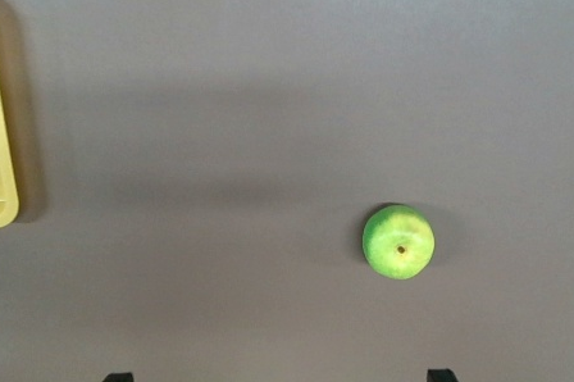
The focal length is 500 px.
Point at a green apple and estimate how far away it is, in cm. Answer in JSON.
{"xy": [397, 236], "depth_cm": 53.5}
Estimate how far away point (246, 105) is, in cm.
55.7
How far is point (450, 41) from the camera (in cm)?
52.6
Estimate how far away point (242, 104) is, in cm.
55.6
